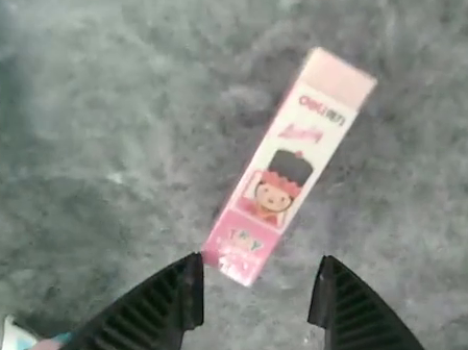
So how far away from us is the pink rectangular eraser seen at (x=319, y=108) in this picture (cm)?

Approximately 10.5 cm

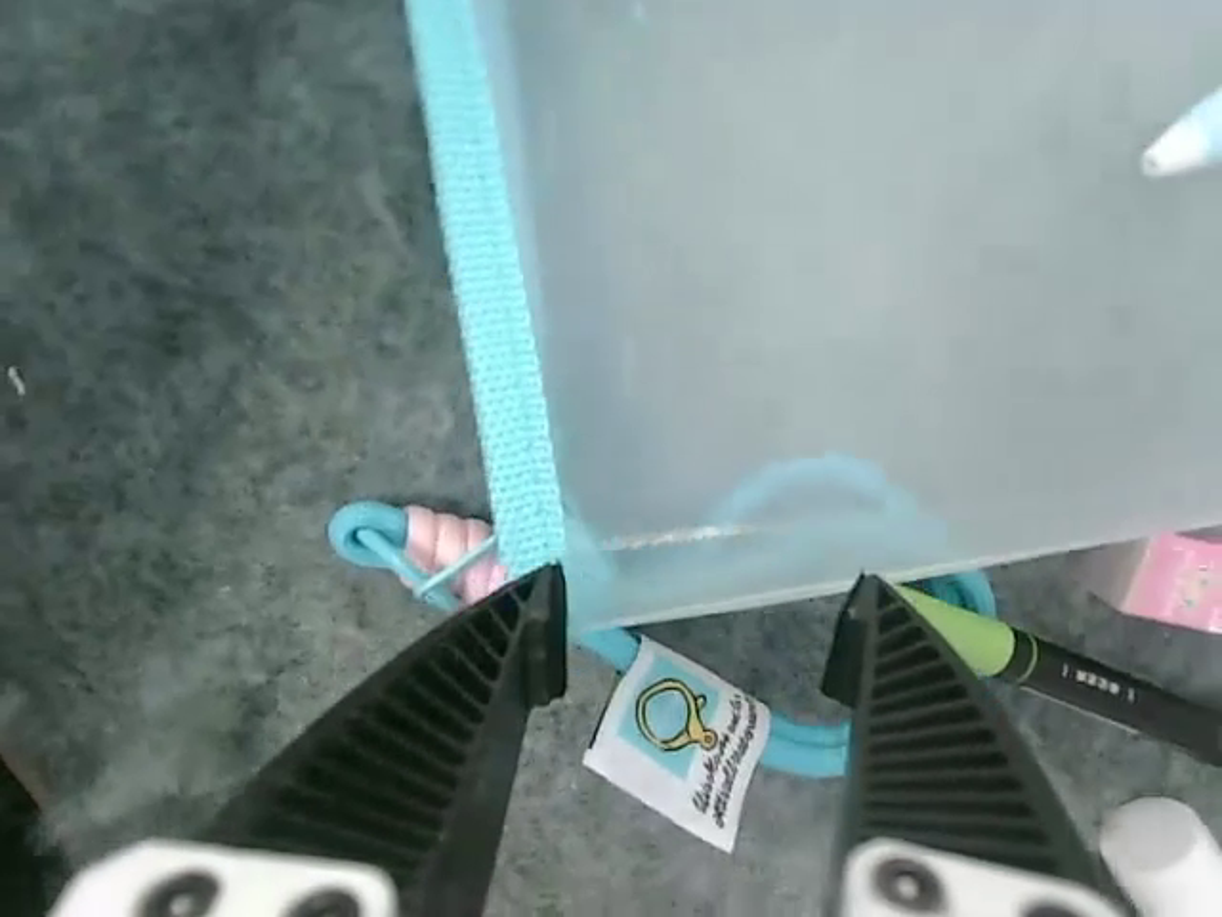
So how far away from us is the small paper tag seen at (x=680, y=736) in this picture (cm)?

Approximately 17.0 cm

